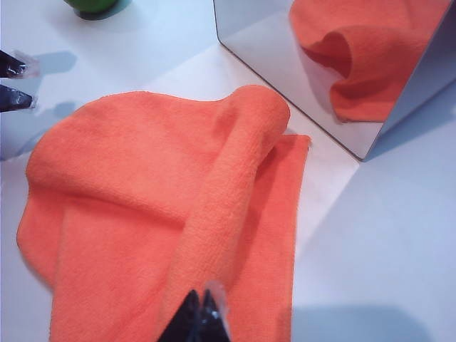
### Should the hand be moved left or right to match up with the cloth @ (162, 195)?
left

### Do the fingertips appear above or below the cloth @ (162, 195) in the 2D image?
below

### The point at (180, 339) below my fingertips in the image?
yes

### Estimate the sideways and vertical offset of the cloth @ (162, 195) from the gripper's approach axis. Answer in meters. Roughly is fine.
left by 0.05 / down by 0.07

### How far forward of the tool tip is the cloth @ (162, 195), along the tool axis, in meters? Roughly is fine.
0.14

